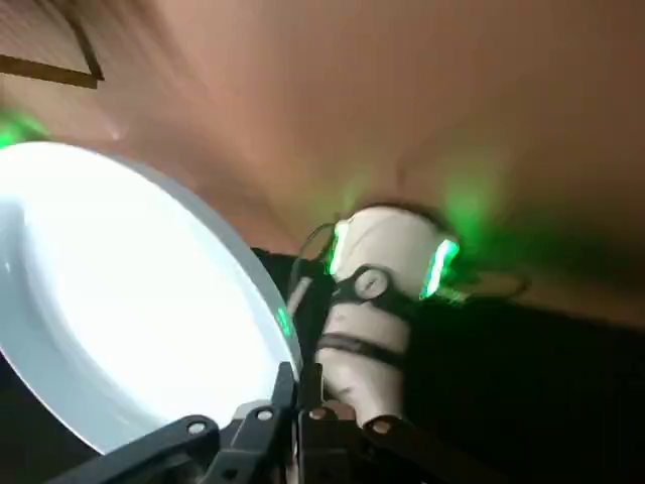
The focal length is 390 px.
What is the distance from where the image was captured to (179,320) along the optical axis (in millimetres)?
172

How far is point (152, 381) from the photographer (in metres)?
0.196

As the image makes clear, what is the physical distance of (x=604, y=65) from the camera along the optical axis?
292 millimetres

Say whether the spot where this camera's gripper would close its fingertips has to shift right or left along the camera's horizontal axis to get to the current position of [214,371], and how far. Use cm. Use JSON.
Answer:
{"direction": "left", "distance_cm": 4.2}

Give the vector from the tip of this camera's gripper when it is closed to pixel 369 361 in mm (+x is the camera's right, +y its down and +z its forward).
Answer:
(62, 84, 303)

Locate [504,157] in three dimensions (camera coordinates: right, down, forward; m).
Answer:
(0.188, -0.089, 0.404)

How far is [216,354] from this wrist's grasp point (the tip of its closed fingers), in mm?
43

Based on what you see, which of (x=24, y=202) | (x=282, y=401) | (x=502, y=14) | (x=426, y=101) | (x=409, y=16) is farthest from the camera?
(x=426, y=101)

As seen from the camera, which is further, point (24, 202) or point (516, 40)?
point (516, 40)

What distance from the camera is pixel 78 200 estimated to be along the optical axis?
0.496ft

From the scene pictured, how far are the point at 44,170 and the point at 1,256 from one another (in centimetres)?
6.9

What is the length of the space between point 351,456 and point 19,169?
0.498 feet

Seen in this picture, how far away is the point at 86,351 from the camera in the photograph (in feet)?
0.661

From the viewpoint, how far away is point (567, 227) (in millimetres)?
469

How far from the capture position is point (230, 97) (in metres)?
0.457

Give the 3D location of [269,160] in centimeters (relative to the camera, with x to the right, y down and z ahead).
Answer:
(-7.6, -11.6, 54.7)

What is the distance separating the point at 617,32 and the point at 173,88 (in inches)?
17.32

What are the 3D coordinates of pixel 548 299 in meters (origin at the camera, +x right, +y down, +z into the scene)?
(0.376, 0.094, 0.648)

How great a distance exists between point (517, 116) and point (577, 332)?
0.439 m

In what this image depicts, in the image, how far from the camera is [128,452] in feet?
0.304

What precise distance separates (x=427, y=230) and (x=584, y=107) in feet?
0.788

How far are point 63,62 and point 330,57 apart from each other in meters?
0.370

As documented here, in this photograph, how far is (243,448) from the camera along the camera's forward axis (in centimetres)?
9.1

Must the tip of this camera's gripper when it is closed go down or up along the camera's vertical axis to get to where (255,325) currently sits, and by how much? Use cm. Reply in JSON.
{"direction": "up", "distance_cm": 2.3}

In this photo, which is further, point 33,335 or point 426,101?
point 426,101

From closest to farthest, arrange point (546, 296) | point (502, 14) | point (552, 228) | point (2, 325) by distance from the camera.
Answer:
point (2, 325), point (502, 14), point (552, 228), point (546, 296)

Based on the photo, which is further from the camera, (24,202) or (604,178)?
(604,178)
